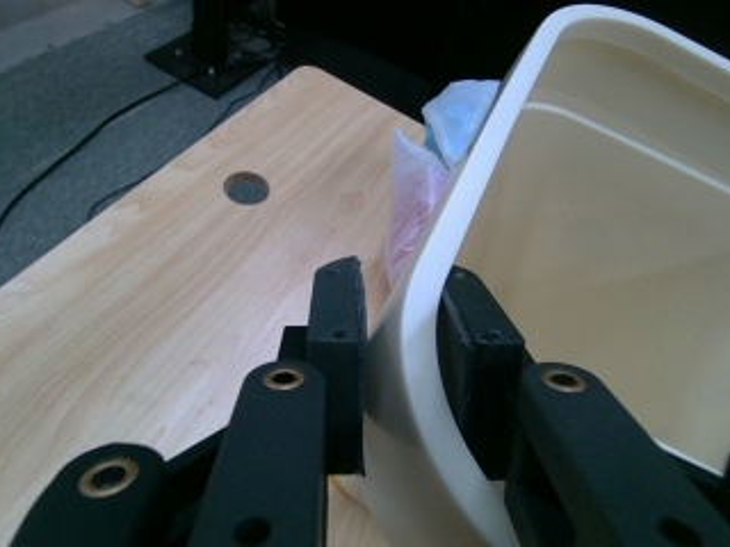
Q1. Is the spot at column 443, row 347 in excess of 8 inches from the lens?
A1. No.

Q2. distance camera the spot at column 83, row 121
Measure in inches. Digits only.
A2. 54.9

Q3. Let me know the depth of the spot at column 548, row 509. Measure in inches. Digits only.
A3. 2.6

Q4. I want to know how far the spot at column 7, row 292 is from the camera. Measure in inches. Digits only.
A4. 16.0

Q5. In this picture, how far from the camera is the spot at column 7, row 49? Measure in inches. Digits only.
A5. 58.6

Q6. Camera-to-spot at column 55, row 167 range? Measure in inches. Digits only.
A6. 50.5

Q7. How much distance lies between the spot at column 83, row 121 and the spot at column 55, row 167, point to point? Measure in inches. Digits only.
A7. 7.6

